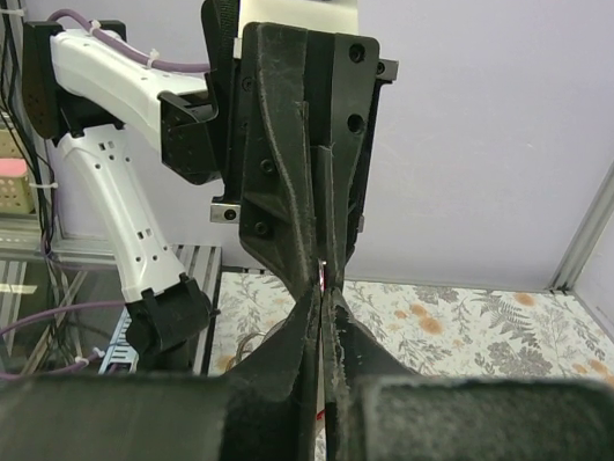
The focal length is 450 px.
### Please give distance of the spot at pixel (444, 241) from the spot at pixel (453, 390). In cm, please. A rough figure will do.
Roughly 90cm in a straight line.

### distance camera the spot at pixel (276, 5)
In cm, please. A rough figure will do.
It's about 21cm away.

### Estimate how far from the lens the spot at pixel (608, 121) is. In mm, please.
Roughly 776mm.

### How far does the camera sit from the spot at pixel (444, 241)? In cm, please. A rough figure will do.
The spot at pixel (444, 241) sits about 89cm away.

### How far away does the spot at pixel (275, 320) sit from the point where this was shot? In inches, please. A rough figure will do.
29in from the camera.

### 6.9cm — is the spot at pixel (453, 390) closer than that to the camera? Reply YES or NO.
YES

